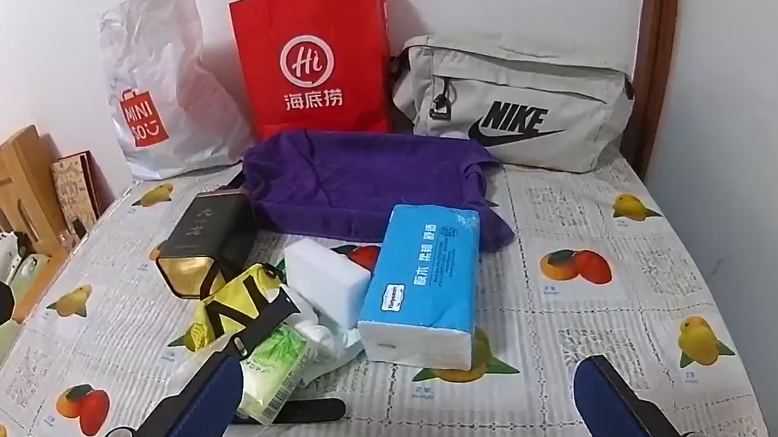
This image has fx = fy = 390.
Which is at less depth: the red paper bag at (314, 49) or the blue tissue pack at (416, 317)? the blue tissue pack
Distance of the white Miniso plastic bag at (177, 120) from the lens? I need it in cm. 50.3 centimetres
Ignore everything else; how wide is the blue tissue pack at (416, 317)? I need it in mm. 84 millimetres
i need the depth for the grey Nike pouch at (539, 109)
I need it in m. 0.512 metres
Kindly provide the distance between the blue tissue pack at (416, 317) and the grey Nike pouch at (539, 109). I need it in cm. 38.0 centimetres
